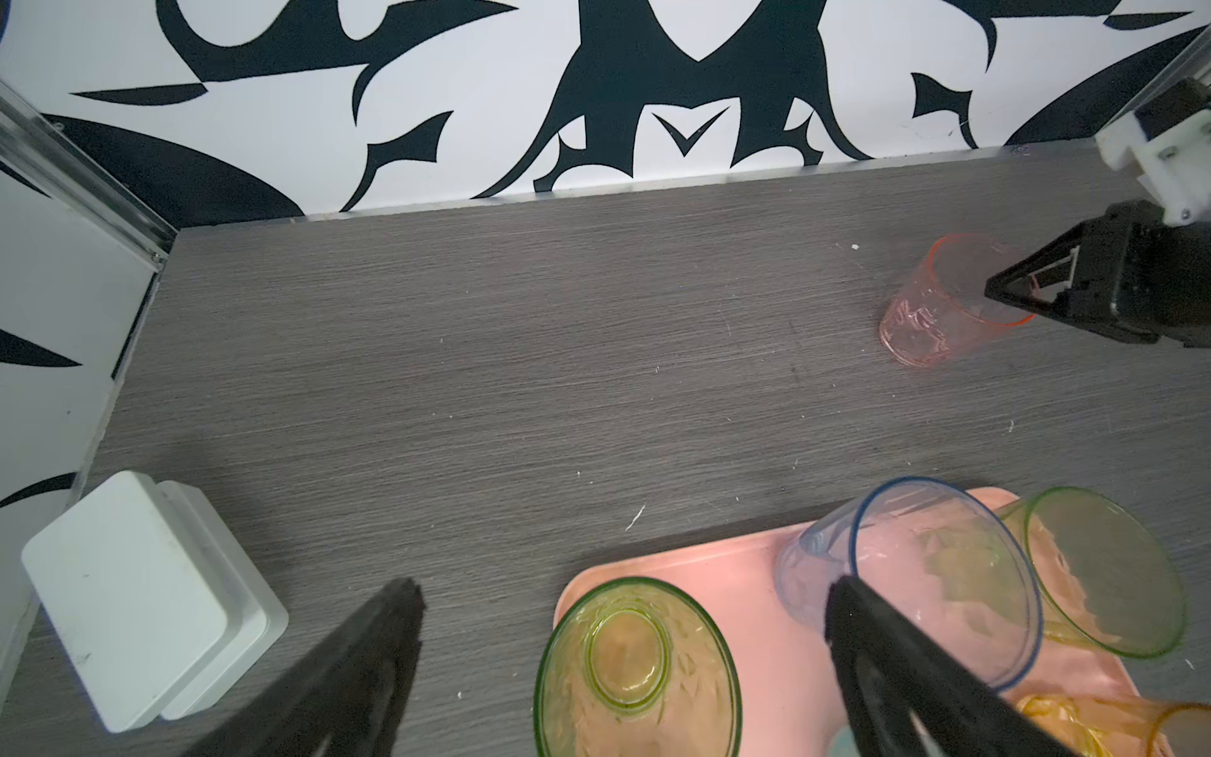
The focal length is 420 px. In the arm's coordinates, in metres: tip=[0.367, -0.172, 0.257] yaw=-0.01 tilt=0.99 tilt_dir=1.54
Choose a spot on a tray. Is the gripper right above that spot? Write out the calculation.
Tray: at (721, 571)
Where the gripper would land: (609, 616)
Gap right in the image ≈ 0.084 m
Gap up in the image ≈ 0.027 m
Image right, in the arm's axes = (cos(yaw), sin(yaw)) = (cos(-0.01), sin(-0.01)) = (1.000, -0.010)
Image up, in the arm's axes = (-sin(yaw), cos(yaw)) = (0.010, 1.000)
Move = gap right * image right + gap up * image up = 0.084 * (1.000, -0.010) + 0.027 * (0.010, 1.000) = (0.084, 0.026) m
Target = tip + move = (0.367, -0.172) + (0.084, 0.026) = (0.451, -0.146) m
Distance to move = sqrt(0.084^2 + 0.026^2) = 0.088 m
Lined up (within 0.02 m)? 0.088 >= 0.02, so no
